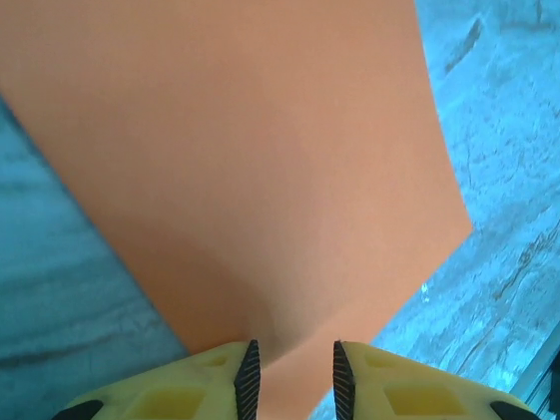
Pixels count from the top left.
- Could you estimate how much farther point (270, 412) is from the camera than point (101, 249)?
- Depth difference is 1.3 in.
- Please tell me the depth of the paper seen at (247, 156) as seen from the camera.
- I'd estimate 3.3 in.
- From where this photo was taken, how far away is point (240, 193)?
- 3.3 in, roughly.
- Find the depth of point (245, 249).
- About 3.4 in.
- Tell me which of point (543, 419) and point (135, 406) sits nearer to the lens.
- Point (135, 406) is closer to the camera.
